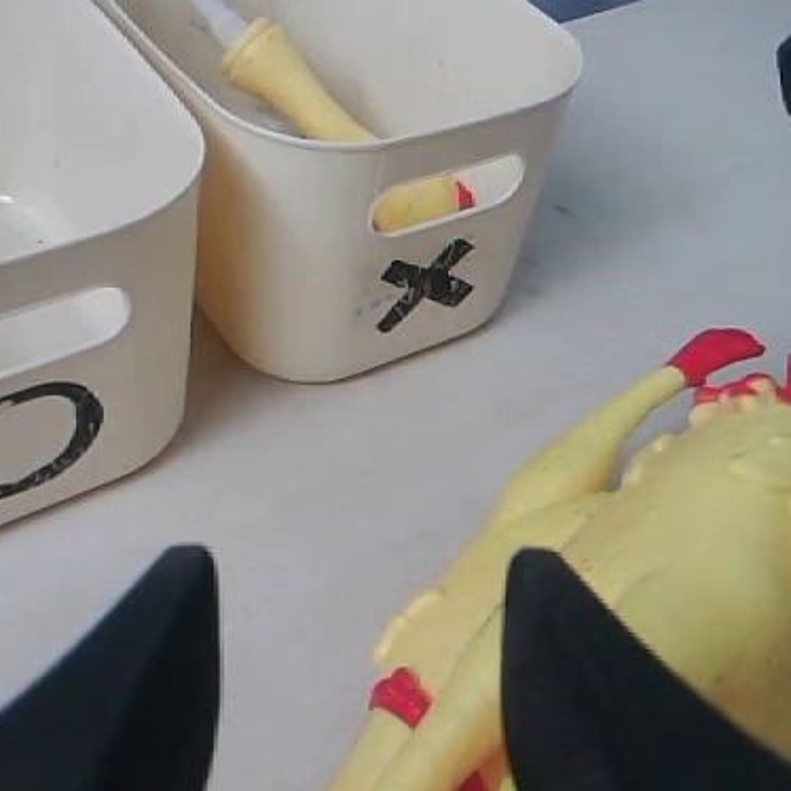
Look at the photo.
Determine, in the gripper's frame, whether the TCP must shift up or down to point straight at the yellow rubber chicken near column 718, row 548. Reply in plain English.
In gripper coordinates, the vertical direction toward the yellow rubber chicken near column 718, row 548 is down.

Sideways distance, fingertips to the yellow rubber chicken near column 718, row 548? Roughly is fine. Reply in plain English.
For the yellow rubber chicken near column 718, row 548: 0.09 m right.

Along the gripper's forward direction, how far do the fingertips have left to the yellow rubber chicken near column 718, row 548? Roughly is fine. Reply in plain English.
Close to 0.13 m.

